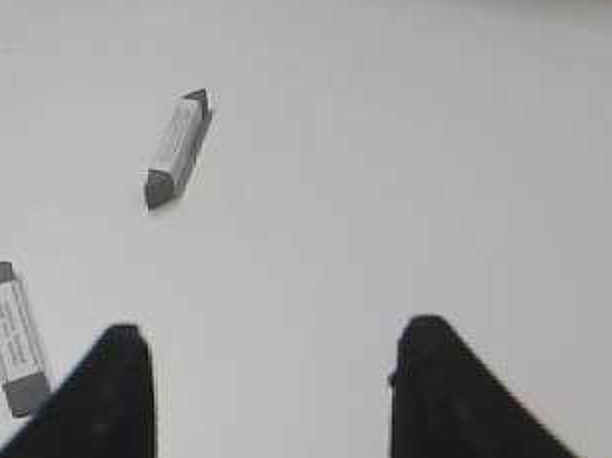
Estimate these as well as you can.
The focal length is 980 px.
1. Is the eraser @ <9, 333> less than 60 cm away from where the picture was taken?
yep
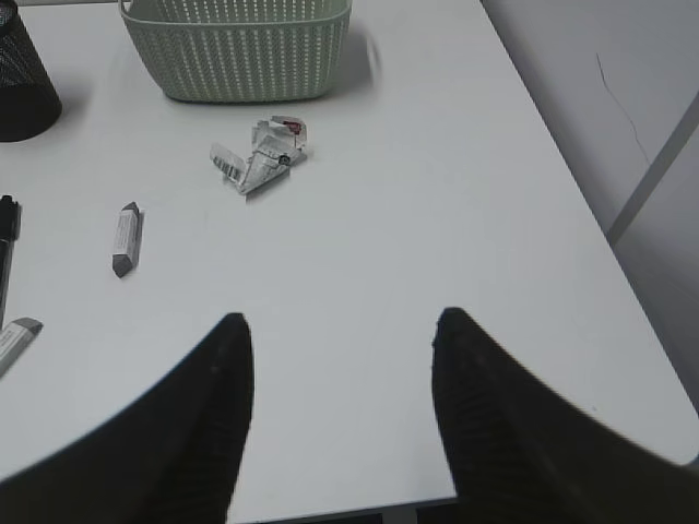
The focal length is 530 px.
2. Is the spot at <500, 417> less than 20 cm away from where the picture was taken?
yep
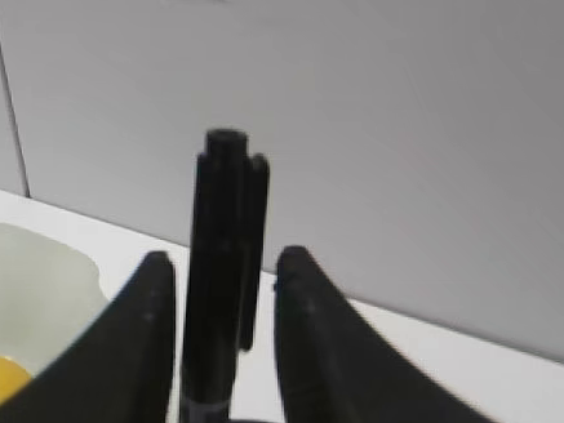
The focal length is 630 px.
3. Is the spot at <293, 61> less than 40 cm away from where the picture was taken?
yep
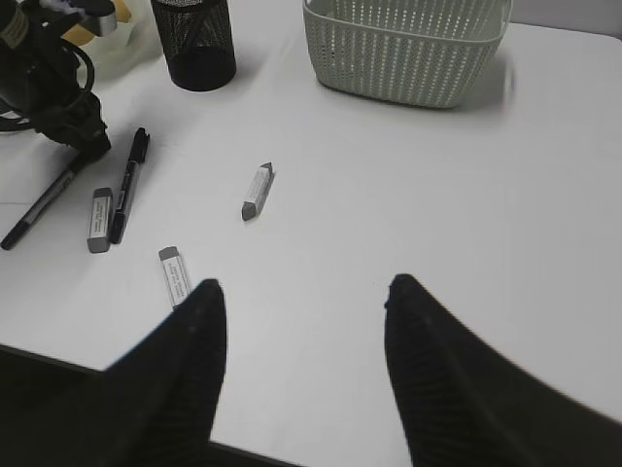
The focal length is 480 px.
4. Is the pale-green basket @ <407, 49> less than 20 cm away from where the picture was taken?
nope
